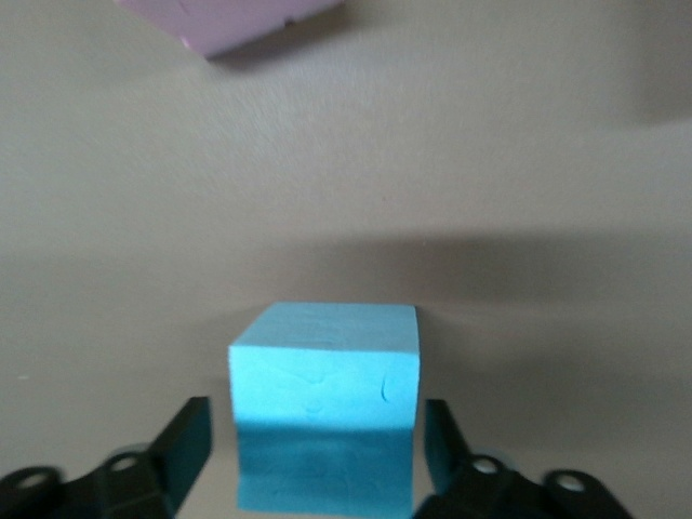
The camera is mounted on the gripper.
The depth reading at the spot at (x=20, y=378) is 217 millimetres.
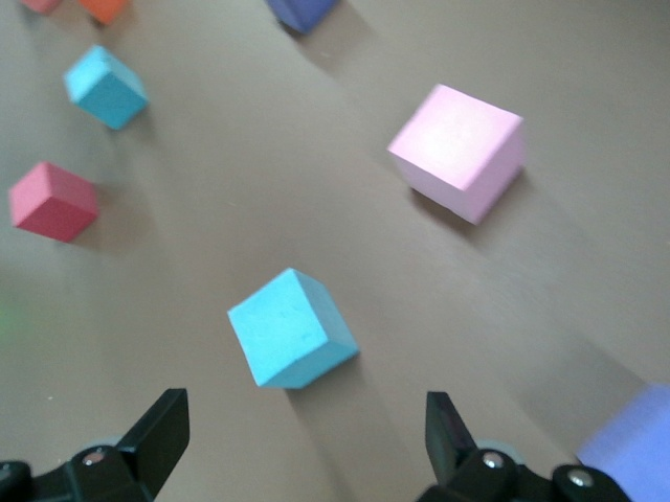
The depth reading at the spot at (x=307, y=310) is 273 millimetres.
